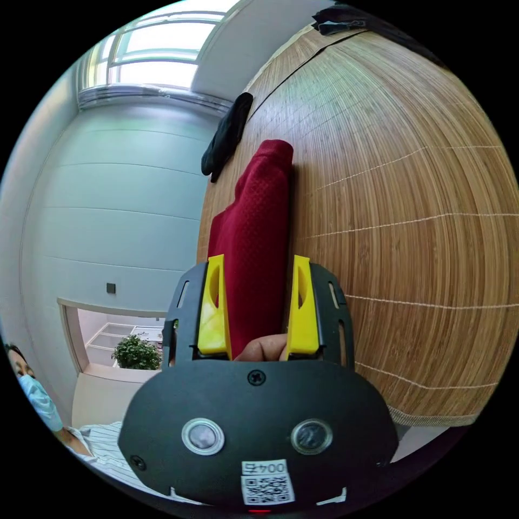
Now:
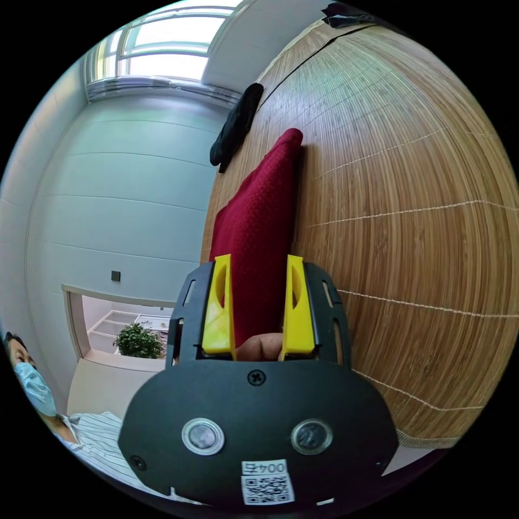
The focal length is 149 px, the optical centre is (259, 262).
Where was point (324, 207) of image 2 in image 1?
[315, 221]
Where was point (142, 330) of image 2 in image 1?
[140, 342]
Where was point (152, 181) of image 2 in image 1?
[144, 191]
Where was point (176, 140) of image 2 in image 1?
[167, 149]
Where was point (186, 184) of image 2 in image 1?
[178, 193]
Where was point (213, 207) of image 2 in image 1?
[207, 216]
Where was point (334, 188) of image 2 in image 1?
[323, 205]
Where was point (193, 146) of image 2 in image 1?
[184, 155]
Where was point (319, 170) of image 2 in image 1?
[309, 187]
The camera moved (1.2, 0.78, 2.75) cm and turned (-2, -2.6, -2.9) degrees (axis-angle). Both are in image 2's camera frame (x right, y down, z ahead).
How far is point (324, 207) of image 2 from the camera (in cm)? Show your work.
Match in image 1: (315, 221)
Lens distortion: too large to triangulate
Estimated depth ≈ 17.8 cm
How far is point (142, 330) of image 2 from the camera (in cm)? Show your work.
Match in image 1: (140, 342)
Lens distortion: too large to triangulate
Estimated depth ≈ 252.1 cm
